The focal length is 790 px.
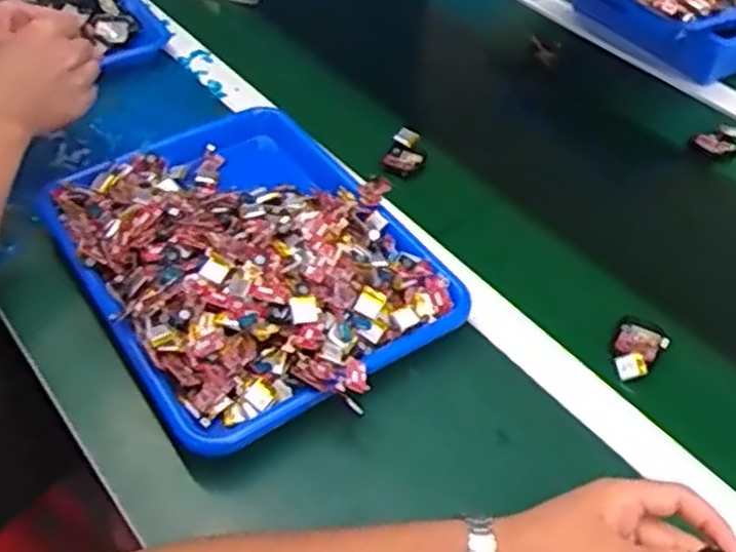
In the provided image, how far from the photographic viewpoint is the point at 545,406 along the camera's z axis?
23.03 inches

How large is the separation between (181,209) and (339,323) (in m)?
0.18

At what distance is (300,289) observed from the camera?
579 millimetres

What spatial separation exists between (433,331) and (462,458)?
3.74 inches

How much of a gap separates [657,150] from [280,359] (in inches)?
17.85

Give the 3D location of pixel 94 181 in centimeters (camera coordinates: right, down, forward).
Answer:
(-23.9, -8.3, 68.9)

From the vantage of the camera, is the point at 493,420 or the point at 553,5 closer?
the point at 493,420

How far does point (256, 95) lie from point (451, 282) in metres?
0.37

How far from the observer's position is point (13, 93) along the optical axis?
0.61 metres

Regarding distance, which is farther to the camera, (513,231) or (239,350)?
(513,231)

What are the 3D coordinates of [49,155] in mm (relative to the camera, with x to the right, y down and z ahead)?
(-316, -120, 782)

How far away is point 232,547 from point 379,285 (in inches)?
9.40

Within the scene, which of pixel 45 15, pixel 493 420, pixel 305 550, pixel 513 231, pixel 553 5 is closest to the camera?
pixel 305 550

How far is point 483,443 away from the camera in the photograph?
580 mm

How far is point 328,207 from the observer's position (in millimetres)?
662

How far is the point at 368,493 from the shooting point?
0.58 m

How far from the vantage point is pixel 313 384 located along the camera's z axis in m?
0.55

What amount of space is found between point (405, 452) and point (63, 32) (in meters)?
0.43

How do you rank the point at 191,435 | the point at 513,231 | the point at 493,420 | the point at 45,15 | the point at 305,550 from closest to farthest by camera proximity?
the point at 305,550 → the point at 191,435 → the point at 493,420 → the point at 45,15 → the point at 513,231

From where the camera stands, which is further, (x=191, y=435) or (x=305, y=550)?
(x=191, y=435)

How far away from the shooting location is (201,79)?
0.85m

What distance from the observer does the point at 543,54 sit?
928 millimetres

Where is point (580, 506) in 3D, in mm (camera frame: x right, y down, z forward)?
(124, 135, 462)
